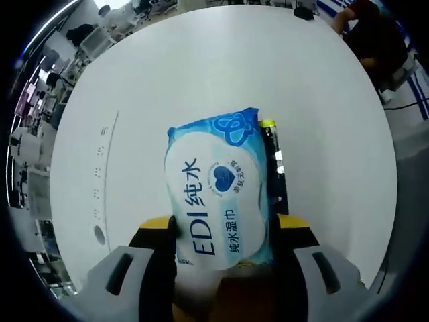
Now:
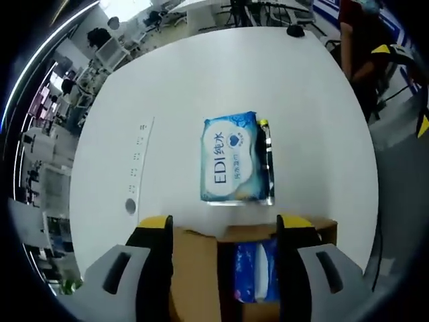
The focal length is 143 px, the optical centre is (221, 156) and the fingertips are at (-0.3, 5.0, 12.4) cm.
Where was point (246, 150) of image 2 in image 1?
[251, 201]
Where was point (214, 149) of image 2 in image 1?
[184, 193]
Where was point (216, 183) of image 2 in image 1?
[199, 253]
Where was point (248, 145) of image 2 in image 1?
[255, 191]
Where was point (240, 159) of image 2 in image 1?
[240, 220]
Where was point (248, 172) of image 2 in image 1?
[256, 243]
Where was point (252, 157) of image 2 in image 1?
[263, 213]
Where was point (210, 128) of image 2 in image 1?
[174, 147]
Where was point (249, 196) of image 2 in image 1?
[255, 263]
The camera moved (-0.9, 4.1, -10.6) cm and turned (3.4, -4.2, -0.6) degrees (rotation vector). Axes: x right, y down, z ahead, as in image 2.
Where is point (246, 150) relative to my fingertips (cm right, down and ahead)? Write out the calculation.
In image 1: (251, 201)
Lens distortion: small
With the camera's turn undone = (251, 201) rotated by (-3.4, 4.2, 0.6) degrees = (262, 212)
Disparity in y = 212 - 150 = 62 px
Pixels from centre = 212 - 156 = 56 px
Depth = (focal length * move down - pixels from centre * move ahead) / disparity = (143 * 4.1 - 56 * (-10.6)) / 62 = (586.3 - (-593.6)) / 62 = 1179.9 / 62 = 19.0 cm
Right of the camera = (x - centre x) * depth / focal length = (246 - 221) * 19.0 / 143 = 3.3 cm
Down from the camera = (y - centre y) * depth / focal length = (150 - 156) * 19.0 / 143 = -0.8 cm
Offset = (right, down, depth) - fingertips = (3.3, -0.8, 19.0) - (-0.3, 5.0, 12.4) = (3.6, -5.8, 6.6) cm
Would the fingertips close on that exact spot? no
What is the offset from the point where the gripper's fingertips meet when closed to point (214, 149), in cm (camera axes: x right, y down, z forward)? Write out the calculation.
In image 1: (184, 193)
Lens distortion: small
With the camera's turn undone = (184, 193) rotated by (-3.4, 4.2, 0.6) degrees = (194, 201)
Disparity in y = 201 - 149 = 52 px
Pixels from centre = 201 - 156 = 45 px
Depth = (focal length * move down - pixels from centre * move ahead) / disparity = (143 * 4.1 - 45 * (-10.6)) / 52 = (586.3 - (-477)) / 52 = 1063.3 / 52 = 20.4 cm
Right of the camera = (x - centre x) * depth / focal length = (214 - 221) * 20.4 / 143 = -1.0 cm
Down from the camera = (y - centre y) * depth / focal length = (149 - 156) * 20.4 / 143 = -1.0 cm
Offset = (right, down, depth) - fingertips = (-1.0, -1.0, 20.4) - (-0.3, 5.0, 12.4) = (-0.7, -6.0, 8.0) cm
Would the fingertips close on that exact spot? no
